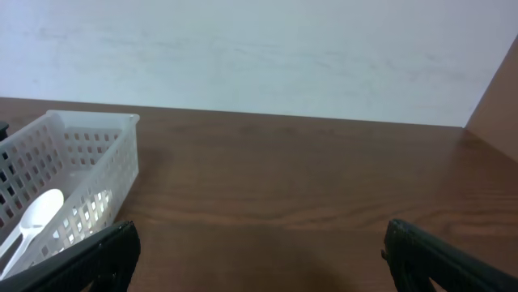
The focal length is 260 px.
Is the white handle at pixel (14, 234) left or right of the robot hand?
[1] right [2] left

[2] left

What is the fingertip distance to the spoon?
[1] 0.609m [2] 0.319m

[2] 0.319m

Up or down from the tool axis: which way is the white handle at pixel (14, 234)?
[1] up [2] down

[2] down

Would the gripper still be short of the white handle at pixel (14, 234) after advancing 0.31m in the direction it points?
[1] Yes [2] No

[2] No

